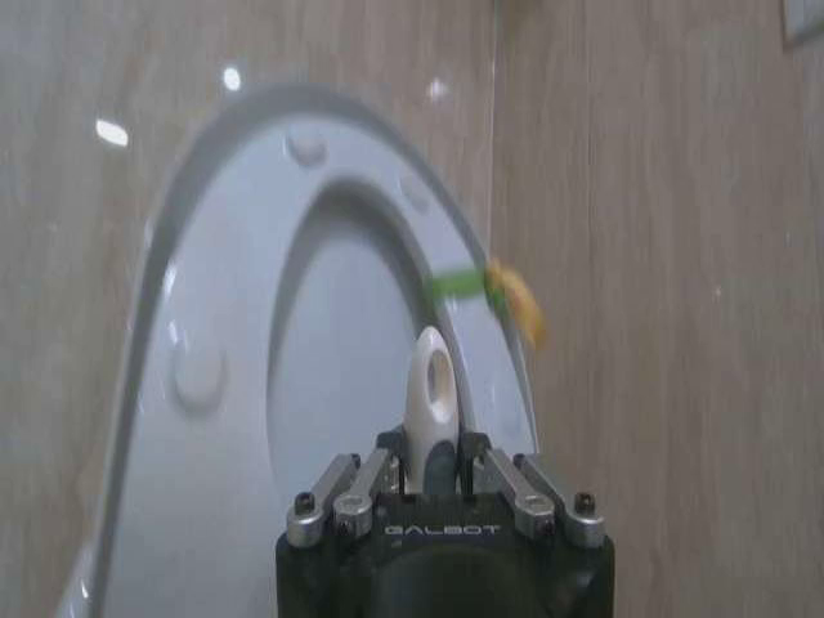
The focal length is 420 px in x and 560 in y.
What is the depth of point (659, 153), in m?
0.694
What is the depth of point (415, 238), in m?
0.476
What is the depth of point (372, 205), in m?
0.474
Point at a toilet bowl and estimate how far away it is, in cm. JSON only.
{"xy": [304, 225], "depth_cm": 41.2}
